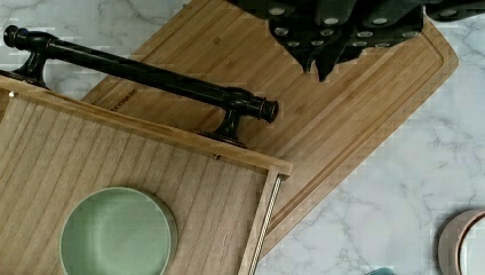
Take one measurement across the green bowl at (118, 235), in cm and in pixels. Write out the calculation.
Real size: about 11.7 cm
Edge pixels: (62, 230), (175, 230)
Size in pixels = 175 - 62 = 113 px
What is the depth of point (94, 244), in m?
0.401
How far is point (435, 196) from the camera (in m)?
0.419
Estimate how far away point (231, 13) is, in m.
0.458
